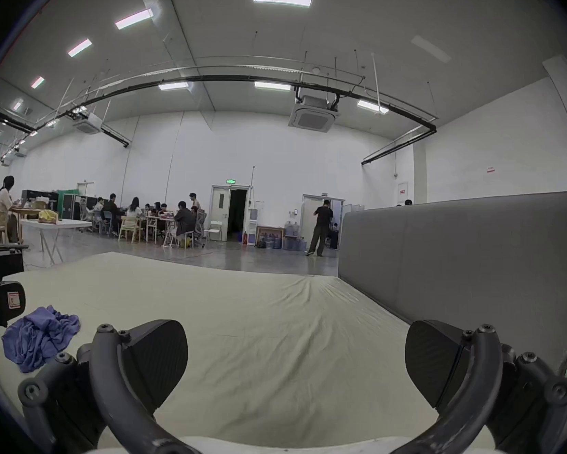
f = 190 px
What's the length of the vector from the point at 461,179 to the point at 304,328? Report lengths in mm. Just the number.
7559
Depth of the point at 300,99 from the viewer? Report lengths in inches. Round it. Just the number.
142
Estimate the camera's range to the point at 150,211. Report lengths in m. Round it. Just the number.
5.36
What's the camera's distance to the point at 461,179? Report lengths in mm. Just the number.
4670
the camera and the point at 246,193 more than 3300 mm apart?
yes
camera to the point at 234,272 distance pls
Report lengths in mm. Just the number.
1380
